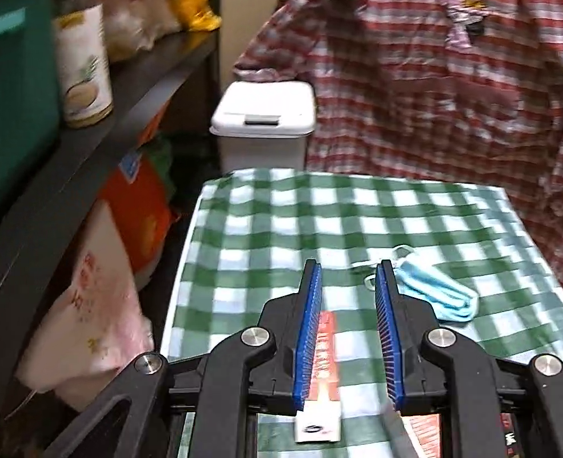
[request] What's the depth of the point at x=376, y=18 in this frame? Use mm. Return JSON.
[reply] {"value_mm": 620}
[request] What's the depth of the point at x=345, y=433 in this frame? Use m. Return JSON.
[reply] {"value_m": 0.257}
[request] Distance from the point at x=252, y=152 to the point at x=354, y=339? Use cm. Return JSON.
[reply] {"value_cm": 43.0}
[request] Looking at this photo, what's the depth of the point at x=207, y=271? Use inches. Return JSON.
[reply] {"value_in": 15.3}
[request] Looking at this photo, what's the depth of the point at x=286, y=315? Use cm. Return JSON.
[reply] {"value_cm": 9.6}
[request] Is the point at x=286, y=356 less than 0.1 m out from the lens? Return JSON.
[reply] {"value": true}
